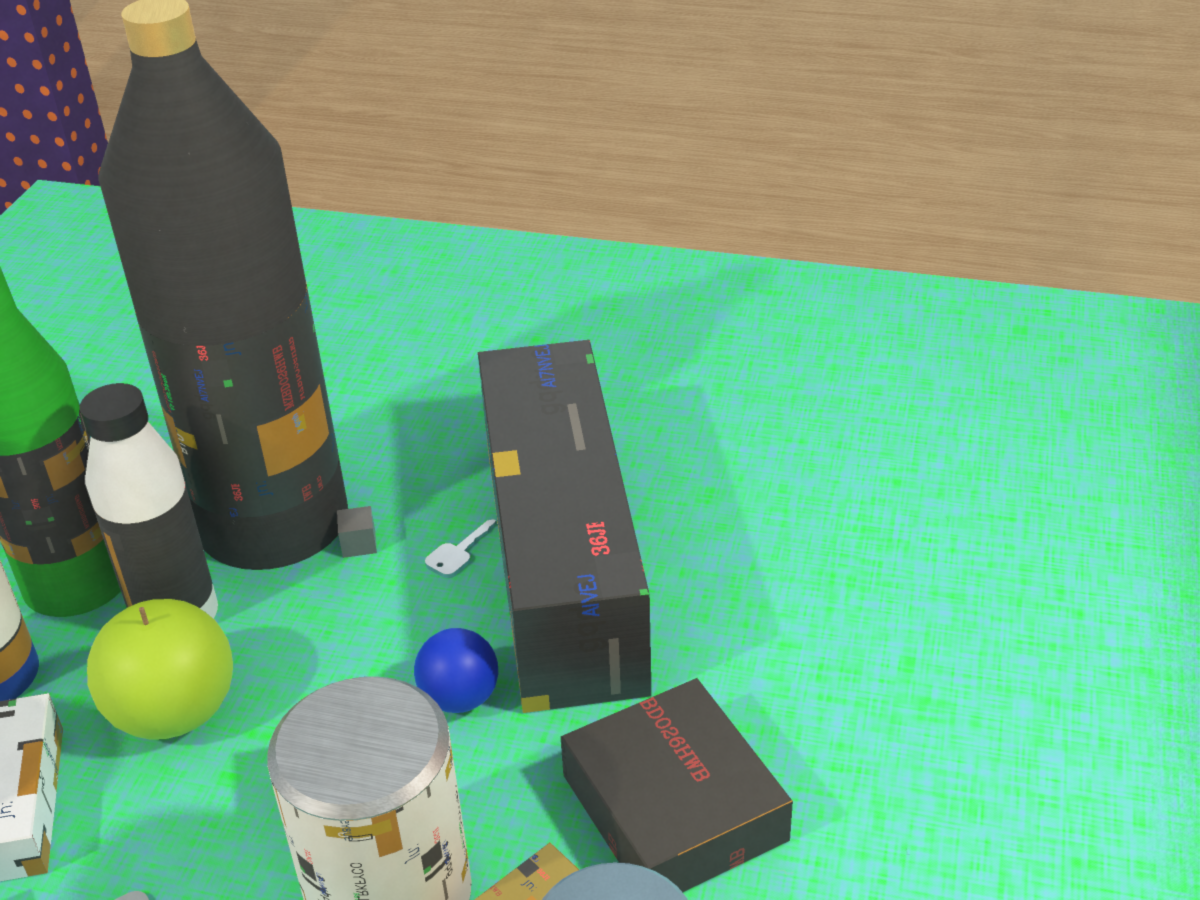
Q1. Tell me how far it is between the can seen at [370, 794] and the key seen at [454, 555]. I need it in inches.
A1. 11 in

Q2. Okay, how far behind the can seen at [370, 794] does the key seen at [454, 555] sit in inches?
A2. 10 in

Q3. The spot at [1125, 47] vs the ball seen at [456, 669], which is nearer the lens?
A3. the ball seen at [456, 669]

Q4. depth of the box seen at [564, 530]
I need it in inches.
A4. 30 in

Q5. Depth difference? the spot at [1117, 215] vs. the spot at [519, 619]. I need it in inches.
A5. 63 in

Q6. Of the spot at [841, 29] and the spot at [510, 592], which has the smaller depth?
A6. the spot at [510, 592]

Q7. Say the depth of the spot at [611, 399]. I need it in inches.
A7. 38 in

